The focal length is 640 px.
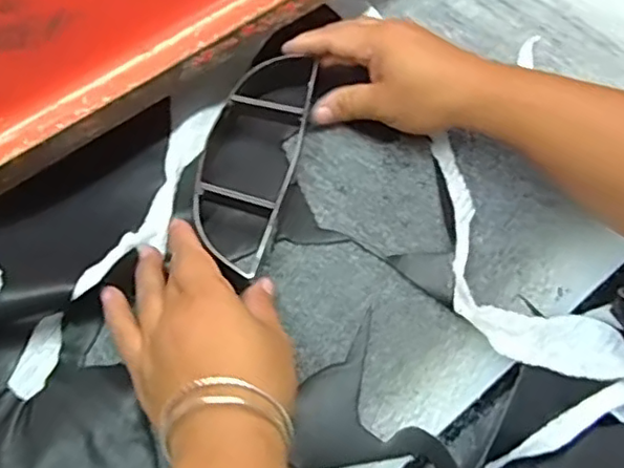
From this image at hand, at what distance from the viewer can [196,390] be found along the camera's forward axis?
305mm

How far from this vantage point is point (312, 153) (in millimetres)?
466

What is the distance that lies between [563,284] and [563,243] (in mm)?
29

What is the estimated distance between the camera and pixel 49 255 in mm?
397

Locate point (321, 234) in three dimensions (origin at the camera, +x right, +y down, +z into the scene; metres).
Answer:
(0.006, 0.000, 0.435)

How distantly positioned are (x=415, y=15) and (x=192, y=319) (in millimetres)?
344

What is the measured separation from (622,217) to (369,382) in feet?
0.59

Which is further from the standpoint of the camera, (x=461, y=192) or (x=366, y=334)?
(x=461, y=192)

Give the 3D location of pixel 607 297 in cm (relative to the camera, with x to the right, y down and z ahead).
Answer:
(20.1, 4.3, 44.6)

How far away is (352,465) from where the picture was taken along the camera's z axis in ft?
1.19

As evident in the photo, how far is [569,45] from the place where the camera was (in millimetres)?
529

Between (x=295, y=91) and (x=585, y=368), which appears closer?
(x=585, y=368)

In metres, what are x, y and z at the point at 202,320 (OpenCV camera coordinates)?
(-0.055, 0.044, 0.323)

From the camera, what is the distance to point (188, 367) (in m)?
0.31

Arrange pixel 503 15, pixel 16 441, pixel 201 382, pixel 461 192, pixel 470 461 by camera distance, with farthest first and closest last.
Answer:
1. pixel 503 15
2. pixel 461 192
3. pixel 470 461
4. pixel 16 441
5. pixel 201 382

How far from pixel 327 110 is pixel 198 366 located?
0.738ft

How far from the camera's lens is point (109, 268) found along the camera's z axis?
37.9cm

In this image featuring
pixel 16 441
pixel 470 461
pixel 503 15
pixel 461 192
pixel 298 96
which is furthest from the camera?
pixel 503 15

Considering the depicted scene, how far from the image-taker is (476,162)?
469 millimetres

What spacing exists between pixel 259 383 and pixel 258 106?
0.687 ft

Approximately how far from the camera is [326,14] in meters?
0.53

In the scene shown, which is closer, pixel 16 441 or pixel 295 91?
pixel 16 441

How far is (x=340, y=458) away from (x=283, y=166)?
0.657 ft
